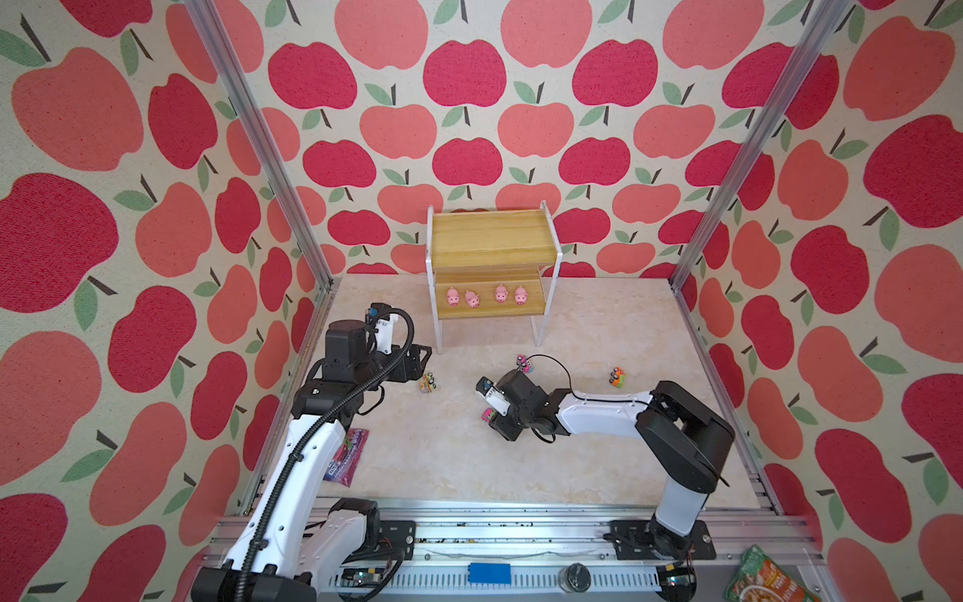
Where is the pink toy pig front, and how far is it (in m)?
(520, 294), 0.950 m
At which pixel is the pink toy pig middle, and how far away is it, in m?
(472, 299), 0.936 m
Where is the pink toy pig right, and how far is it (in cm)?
(453, 297), 94.3 cm
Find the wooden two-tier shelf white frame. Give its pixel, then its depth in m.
(482, 264), 0.802 m
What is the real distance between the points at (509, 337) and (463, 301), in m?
0.22
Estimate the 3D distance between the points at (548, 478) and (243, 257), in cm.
87.2
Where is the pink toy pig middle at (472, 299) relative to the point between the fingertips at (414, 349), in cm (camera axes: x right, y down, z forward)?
11.8, -11.2, 16.5
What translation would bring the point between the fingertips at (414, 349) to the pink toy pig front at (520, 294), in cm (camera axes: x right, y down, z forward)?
24.2, -12.6, 17.9
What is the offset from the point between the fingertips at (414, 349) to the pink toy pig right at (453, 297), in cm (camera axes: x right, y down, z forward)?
6.8, -11.9, 17.2
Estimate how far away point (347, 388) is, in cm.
53.1
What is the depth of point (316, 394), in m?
0.52
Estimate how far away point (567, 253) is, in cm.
119.7
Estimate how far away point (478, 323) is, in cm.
111.6
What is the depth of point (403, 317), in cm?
60.4
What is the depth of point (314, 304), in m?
1.23
